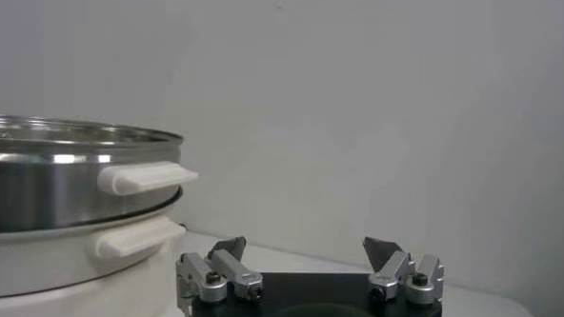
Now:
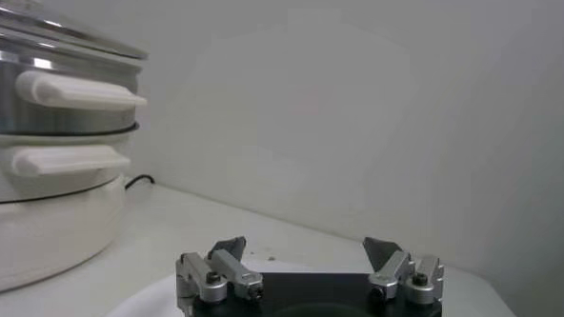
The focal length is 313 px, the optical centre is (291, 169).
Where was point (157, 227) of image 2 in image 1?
hidden
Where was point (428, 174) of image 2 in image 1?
[449, 204]
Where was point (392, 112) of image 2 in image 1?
[408, 149]
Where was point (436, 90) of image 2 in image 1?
[449, 126]
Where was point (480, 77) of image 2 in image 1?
[489, 111]
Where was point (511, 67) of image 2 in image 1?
[517, 99]
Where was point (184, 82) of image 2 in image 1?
[209, 133]
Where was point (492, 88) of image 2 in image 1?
[501, 119]
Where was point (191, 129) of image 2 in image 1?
[218, 177]
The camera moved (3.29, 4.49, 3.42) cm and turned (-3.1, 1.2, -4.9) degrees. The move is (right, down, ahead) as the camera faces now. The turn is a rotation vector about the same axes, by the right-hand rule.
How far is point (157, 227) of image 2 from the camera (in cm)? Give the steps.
Same point in image 1: hidden, so can't triangulate
Depth ≈ 46.6 cm
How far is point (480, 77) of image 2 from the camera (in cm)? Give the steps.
Same point in image 1: (489, 111)
Lens distortion: small
Corrected for the turn = (489, 111) rotated by (3.1, -1.2, 4.9) degrees = (487, 111)
Disparity in y = 111 - 77 = 34 px
Pixels from centre = 111 - 169 = -58 px
Depth = (focal length * move down - pixels from centre * move ahead) / disparity = (313 * 4.49 - (-58) * 3.42) / 34 = (1405.37 - (-198.36)) / 34 = 1603.73 / 34 = 47.2 cm
